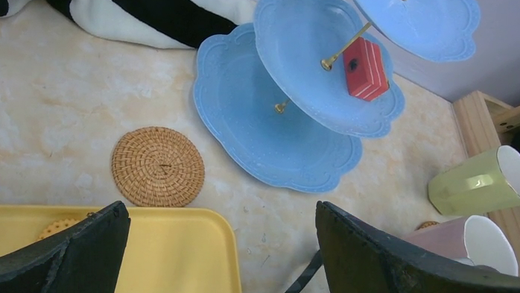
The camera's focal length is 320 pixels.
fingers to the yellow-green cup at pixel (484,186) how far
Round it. 17 in
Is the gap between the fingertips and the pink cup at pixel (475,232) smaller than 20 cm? Nope
